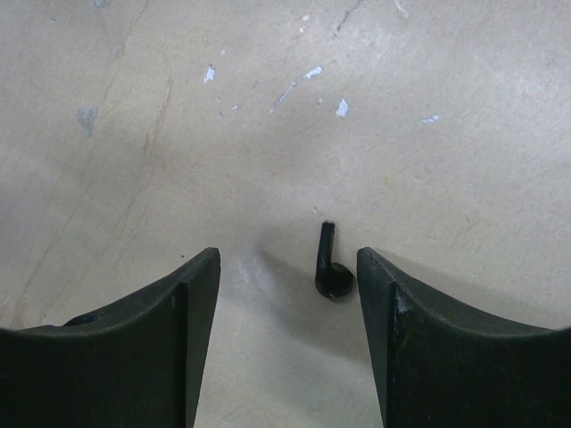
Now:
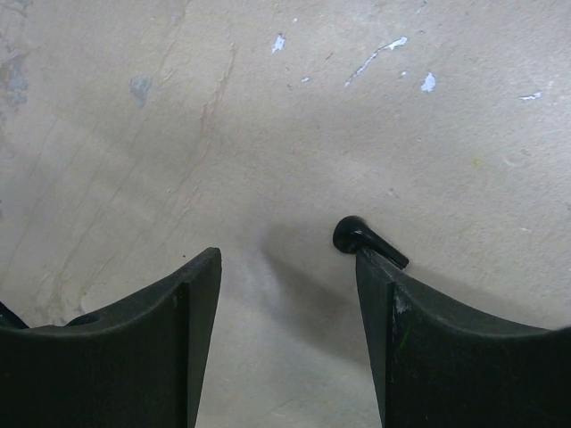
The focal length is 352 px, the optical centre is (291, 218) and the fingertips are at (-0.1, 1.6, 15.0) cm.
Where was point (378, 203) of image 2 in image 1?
[304, 221]
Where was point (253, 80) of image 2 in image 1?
[189, 109]
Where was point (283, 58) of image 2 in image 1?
[214, 88]
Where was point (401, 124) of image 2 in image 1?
[320, 147]
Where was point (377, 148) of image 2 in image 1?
[301, 170]
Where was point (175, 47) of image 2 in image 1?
[117, 79]
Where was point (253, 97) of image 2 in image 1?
[190, 125]
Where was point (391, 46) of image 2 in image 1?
[308, 75]
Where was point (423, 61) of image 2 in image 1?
[336, 89]
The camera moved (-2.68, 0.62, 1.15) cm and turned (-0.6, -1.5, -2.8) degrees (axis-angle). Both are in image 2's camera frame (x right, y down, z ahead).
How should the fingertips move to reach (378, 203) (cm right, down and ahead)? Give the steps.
In image 1: (304, 221)
Lens distortion: small
Without the rotation = (304, 221) rotated by (0.6, 1.5, 2.8) degrees = (313, 218)
Disparity in x = 313 - 378 = -65 px
Pixels from centre = 313 - 291 = 22 px
Depth = (focal length * move right - pixels from centre * move ahead) / disparity = (352 * (-2.68) - 22 * 1.15) / (-65) = (-943.36 - 25.3) / (-65) = -968.66 / (-65) = 14.9 cm
Right of the camera = (x - centre x) * depth / focal length = (378 - 291) * 14.9 / 352 = 3.7 cm
Down from the camera = (y - centre y) * depth / focal length = (203 - 218) * 14.9 / 352 = -0.6 cm
From the fingertips = (right, down, depth) - fingertips = (3.7, -0.6, 14.9) - (-0.1, 1.6, 15.0) = (3.8, -2.2, -0.1) cm
If I closed now, would that point be between the fingertips? no
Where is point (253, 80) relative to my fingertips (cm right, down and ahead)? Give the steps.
In image 1: (189, 109)
Lens distortion: small
Without the rotation = (189, 109) rotated by (0.6, 1.5, 2.8) degrees = (204, 101)
Disparity in x = 204 - 253 = -49 px
Pixels from centre = 204 - 291 = -87 px
Depth = (focal length * move right - pixels from centre * move ahead) / disparity = (352 * (-2.68) - (-87) * 1.15) / (-49) = (-943.36 - (-100.05)) / (-49) = -843.31 / (-49) = 17.2 cm
Right of the camera = (x - centre x) * depth / focal length = (253 - 291) * 17.2 / 352 = -1.9 cm
Down from the camera = (y - centre y) * depth / focal length = (80 - 218) * 17.2 / 352 = -6.7 cm
From the fingertips = (right, down, depth) - fingertips = (-1.9, -6.7, 17.2) - (-0.1, 1.6, 15.0) = (-1.8, -8.3, 2.2) cm
If I closed now, would that point be between the fingertips? no
